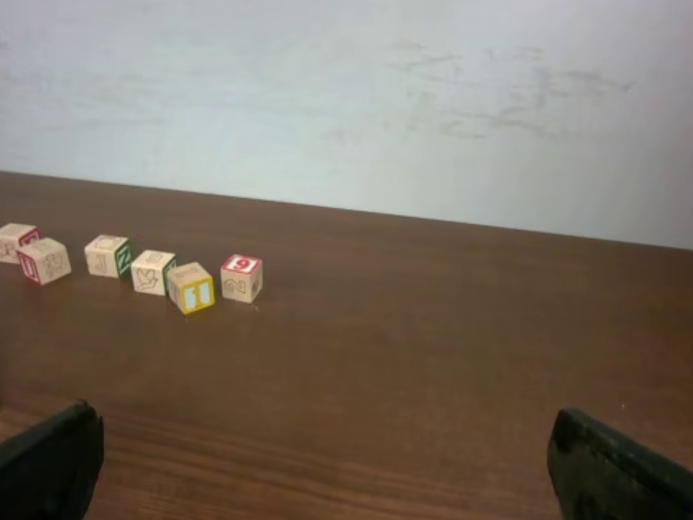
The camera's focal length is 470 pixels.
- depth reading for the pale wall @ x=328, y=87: 56.0 cm.
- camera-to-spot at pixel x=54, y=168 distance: 64.9 cm.
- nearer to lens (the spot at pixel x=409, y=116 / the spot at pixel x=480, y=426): The spot at pixel x=480, y=426.
